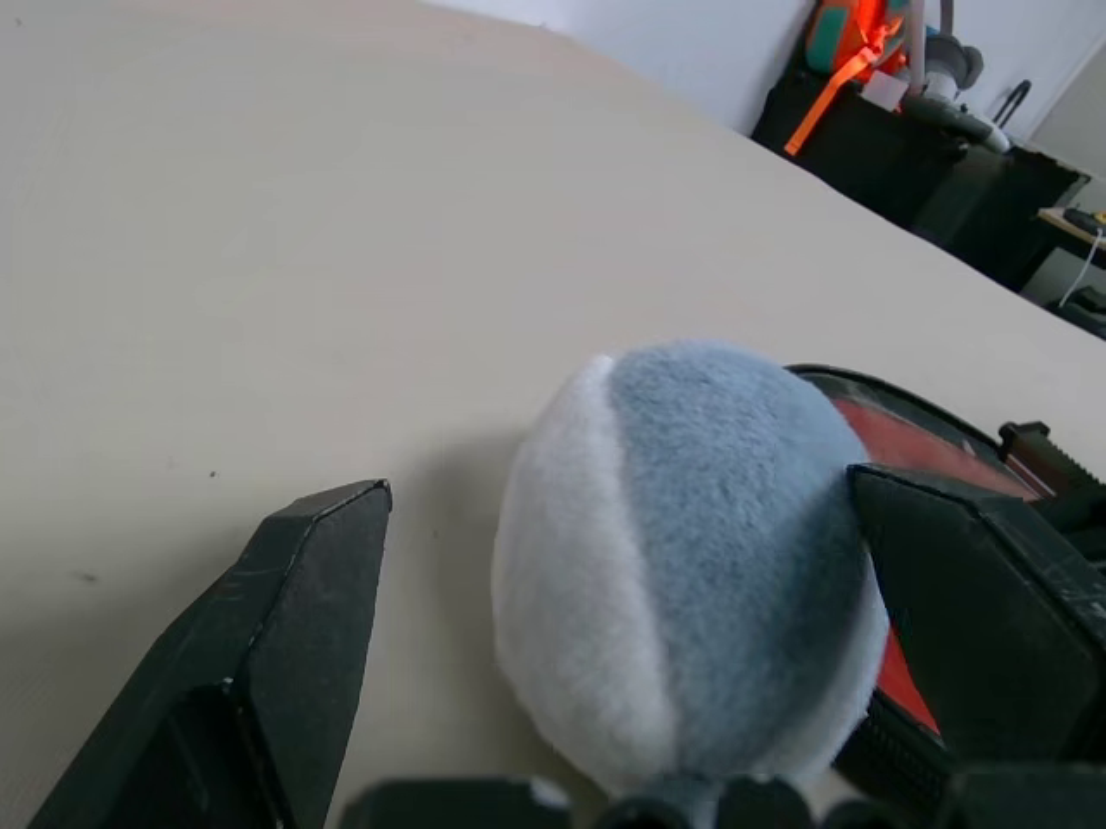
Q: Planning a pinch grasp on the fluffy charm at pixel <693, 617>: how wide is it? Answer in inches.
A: 2.2 inches
